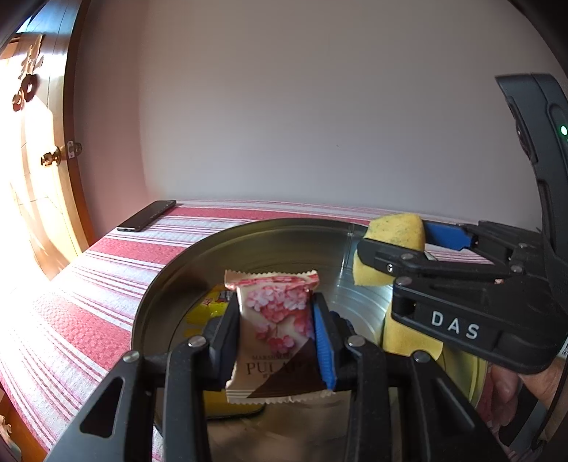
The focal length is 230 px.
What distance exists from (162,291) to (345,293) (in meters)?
0.18

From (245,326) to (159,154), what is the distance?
1.907 ft

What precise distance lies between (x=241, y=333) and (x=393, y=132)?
0.50 meters

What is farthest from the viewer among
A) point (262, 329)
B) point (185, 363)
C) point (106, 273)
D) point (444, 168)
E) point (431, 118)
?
point (444, 168)

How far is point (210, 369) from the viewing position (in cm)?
6.3

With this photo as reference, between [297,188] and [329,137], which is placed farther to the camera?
[297,188]

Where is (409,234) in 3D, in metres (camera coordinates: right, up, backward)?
(0.088, -0.001, -0.139)

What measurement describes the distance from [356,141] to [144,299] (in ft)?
1.57

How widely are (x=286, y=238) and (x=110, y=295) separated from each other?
23.9 centimetres

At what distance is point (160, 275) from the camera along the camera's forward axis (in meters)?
0.16

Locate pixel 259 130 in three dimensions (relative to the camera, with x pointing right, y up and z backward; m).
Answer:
(-0.054, 0.226, -0.465)

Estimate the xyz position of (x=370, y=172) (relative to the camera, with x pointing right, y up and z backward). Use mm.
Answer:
(200, 136, -474)

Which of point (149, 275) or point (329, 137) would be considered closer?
point (149, 275)

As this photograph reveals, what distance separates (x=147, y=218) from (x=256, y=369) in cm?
43.3

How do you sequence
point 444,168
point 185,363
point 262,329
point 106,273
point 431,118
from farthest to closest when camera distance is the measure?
point 444,168 → point 431,118 → point 106,273 → point 262,329 → point 185,363

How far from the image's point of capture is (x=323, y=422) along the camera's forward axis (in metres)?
0.11

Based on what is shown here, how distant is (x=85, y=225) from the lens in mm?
500

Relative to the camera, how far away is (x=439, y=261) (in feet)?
0.29

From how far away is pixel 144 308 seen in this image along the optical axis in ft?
0.41

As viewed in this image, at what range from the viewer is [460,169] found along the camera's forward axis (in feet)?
1.40

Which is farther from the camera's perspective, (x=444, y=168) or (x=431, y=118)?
(x=444, y=168)

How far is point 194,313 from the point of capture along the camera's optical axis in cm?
15.3

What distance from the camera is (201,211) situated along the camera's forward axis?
45.7 centimetres
